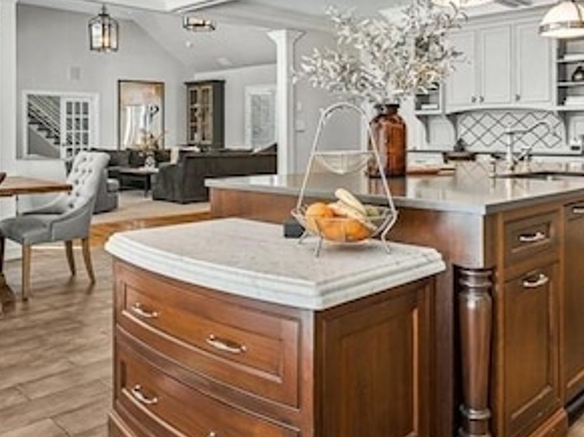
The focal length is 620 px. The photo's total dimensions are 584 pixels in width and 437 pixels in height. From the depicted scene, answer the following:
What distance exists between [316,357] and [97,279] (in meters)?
3.63

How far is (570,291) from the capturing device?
2368 millimetres

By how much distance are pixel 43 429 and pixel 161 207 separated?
663cm

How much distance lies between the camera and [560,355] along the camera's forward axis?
2322 millimetres

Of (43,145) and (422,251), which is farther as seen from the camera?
(43,145)

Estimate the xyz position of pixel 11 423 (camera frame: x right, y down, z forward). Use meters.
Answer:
(-1.09, 0.78, 2.53)

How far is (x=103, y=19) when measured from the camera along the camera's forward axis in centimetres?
805

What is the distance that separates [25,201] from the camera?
631 centimetres

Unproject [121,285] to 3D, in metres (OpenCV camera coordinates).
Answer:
(-0.56, 0.21, 2.08)

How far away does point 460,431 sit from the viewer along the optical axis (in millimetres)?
2007

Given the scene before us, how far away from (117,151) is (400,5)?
6195mm

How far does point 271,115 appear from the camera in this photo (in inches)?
488

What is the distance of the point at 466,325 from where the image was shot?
1.94 meters

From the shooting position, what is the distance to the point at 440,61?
99.1 inches

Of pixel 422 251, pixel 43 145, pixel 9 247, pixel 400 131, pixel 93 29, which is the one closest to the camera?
pixel 422 251

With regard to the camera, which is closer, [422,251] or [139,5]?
[422,251]

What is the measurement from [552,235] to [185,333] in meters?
1.32

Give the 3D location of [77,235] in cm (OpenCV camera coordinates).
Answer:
(-158, 11, 458)

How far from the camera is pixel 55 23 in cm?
1051

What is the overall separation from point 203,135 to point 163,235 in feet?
36.3

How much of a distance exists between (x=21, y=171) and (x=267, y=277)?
5.13 m

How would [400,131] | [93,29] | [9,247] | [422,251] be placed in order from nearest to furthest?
[422,251]
[400,131]
[9,247]
[93,29]

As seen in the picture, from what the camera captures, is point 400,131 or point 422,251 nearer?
point 422,251
